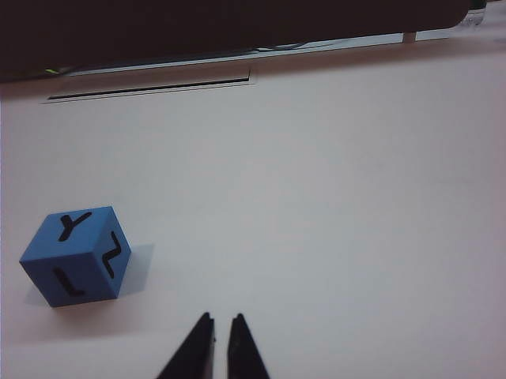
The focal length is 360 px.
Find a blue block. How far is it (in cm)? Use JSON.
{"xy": [74, 260], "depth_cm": 24.0}
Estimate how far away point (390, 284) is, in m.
0.259
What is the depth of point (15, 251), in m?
0.324
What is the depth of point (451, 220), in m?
0.307
